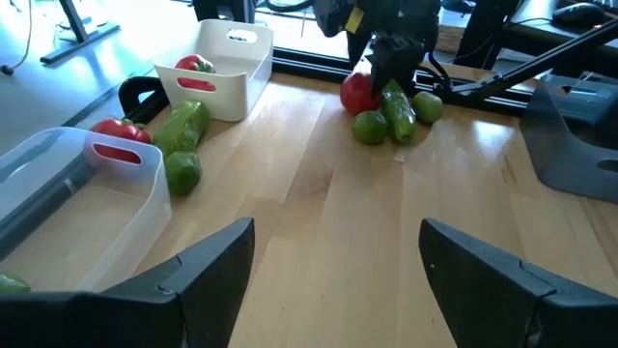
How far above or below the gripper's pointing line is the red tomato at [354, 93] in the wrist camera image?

0.012 m up

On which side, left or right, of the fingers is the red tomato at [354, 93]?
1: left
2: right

2

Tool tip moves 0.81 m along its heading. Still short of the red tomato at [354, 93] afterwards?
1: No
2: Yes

1

